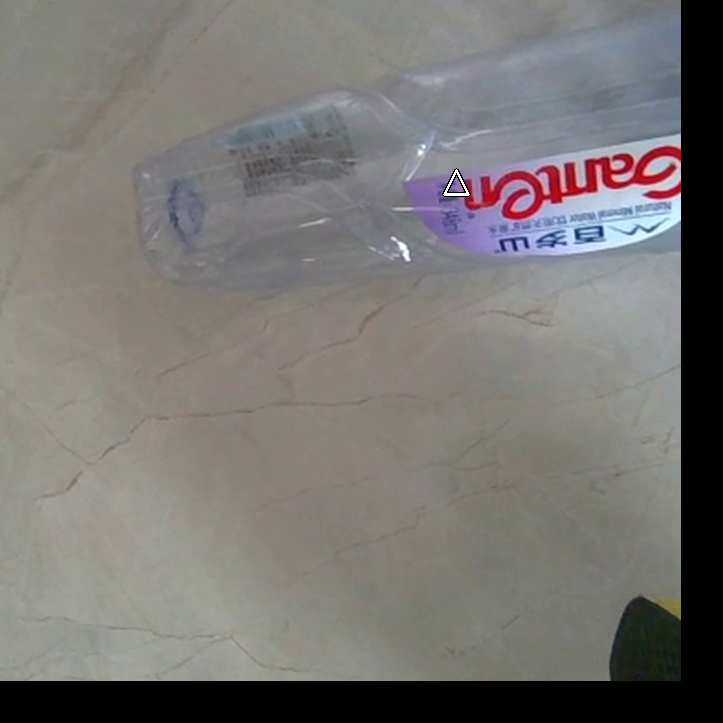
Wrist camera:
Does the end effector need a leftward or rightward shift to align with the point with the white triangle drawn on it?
right
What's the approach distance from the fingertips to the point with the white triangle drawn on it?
107 millimetres
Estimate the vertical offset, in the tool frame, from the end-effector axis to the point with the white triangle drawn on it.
up 36 millimetres
